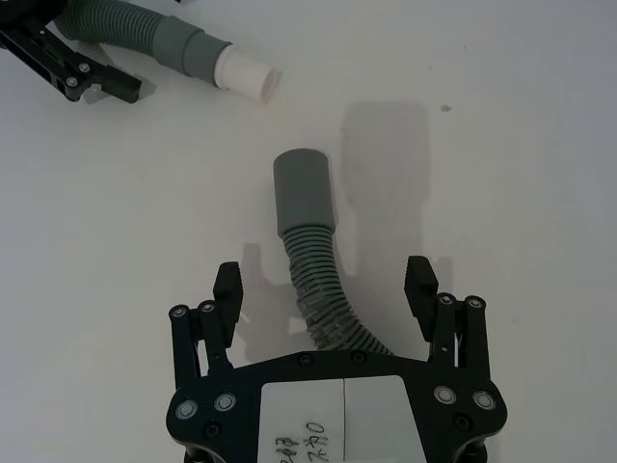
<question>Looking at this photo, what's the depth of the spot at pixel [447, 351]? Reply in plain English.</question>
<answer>Maybe 13.2 cm.</answer>
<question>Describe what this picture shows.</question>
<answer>A black two-jawed gripper with white labels is positioned over a grey corrugated hose on a pale surface, with another hose ending in a white tip near a second black gripper at the top left.</answer>
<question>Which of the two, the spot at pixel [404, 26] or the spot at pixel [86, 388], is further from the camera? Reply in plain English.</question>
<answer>The spot at pixel [404, 26] is farther.</answer>
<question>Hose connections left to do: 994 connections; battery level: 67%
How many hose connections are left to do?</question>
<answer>994 connections</answer>
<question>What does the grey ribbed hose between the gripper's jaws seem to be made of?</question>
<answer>It seems to be made of flexible plastic.</answer>
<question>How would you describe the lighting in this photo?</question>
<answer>Dim and soft, with faint shadows</answer>
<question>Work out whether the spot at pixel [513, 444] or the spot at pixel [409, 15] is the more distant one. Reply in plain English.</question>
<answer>The spot at pixel [409, 15], it's more distant.</answer>
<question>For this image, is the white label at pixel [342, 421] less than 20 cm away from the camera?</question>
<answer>yes</answer>
